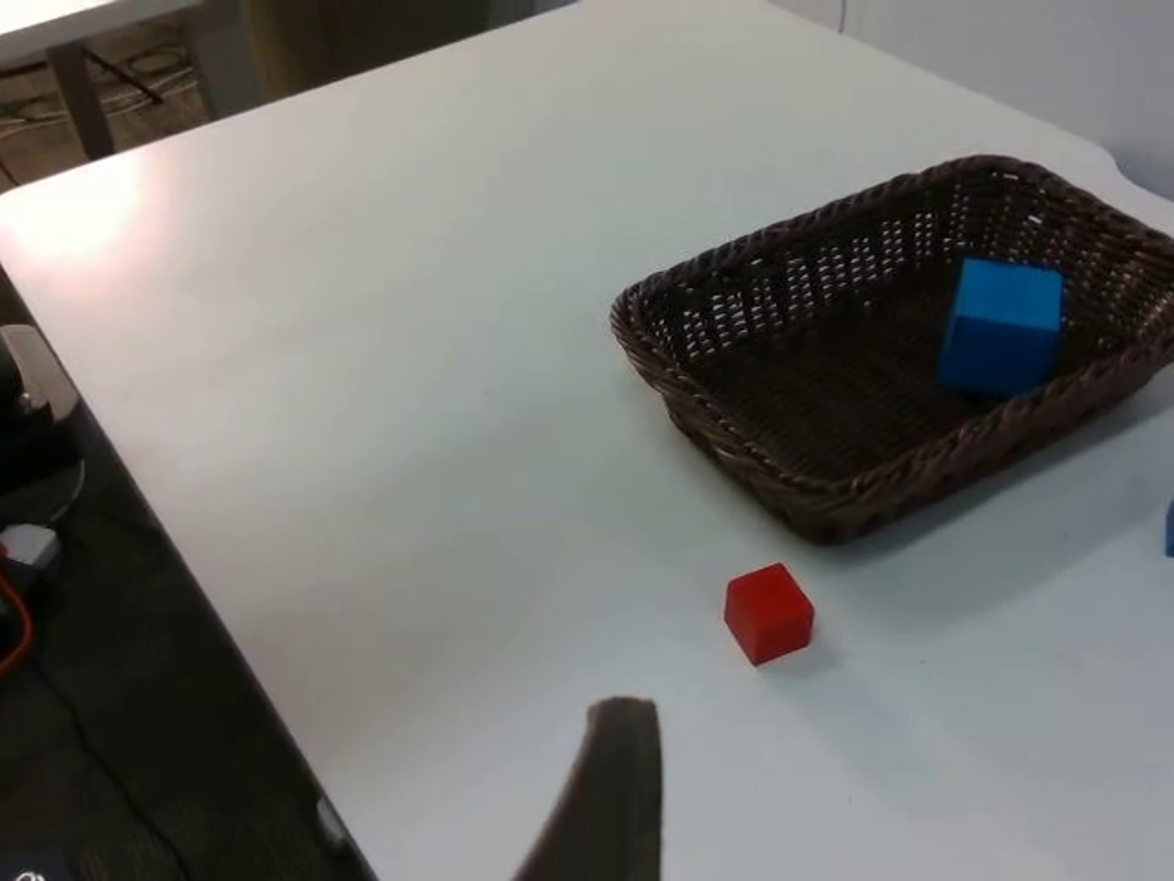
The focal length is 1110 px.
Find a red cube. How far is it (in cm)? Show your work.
Location: (769, 612)
Opposite edges: (752, 573), (785, 654)
Size in pixels = √((785 − 752)² + (654 − 573)²) = 87 px
Real size ≈ 3.9 cm
Depth = focal length × real size / size in pixels = 1110 × 3.9 / 87 = 49.8 cm
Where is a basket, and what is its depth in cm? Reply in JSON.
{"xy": [771, 461], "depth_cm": 51.7}
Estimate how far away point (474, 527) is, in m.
0.572
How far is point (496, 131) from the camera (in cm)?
87.9
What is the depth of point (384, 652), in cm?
51.7
